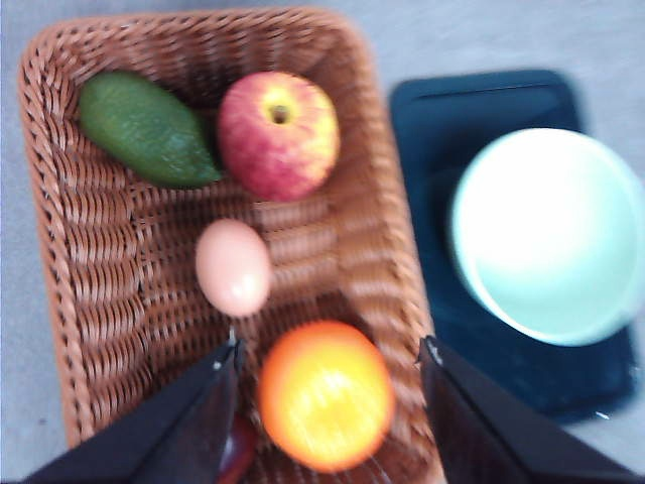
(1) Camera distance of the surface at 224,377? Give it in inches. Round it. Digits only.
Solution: 4
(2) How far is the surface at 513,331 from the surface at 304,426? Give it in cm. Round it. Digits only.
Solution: 19
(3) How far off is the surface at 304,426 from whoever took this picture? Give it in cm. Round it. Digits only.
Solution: 25
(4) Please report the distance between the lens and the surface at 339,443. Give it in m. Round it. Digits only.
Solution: 0.25
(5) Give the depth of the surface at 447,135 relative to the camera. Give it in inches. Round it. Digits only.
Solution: 14
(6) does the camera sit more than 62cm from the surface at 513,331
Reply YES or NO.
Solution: NO
